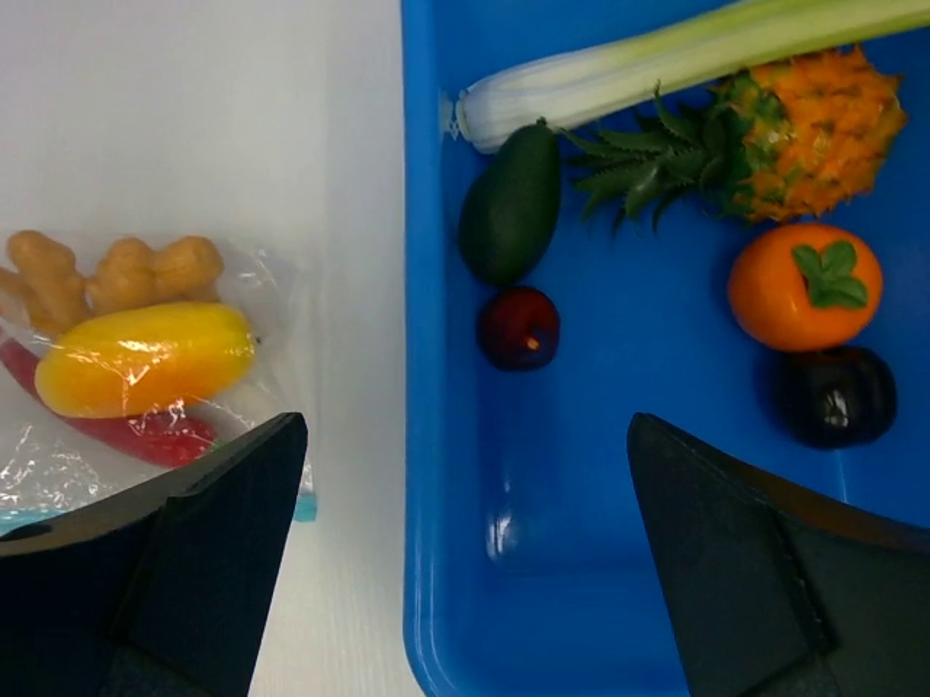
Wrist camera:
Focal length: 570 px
Looking down the gripper's axis, the fingertips are behind the bag at [87, 465] by 9.5 cm.
From the hand's current position, the round orange fruit at [804, 286] is to the right.
Measured from the fingertips, the pineapple-like fruit at [799, 124] is 27.8 cm away.
The side offset from the fingertips to the bag at [87, 465] works out to 24.0 cm to the left.
For alignment with the dark green avocado at [512, 204], the direction of travel is right.
I need to move sideways to line up with the blue tray at [422, 581], and the move is 1.8 cm to the left.
Right now, the leek stalk at [683, 58] is 28.6 cm from the gripper tips.
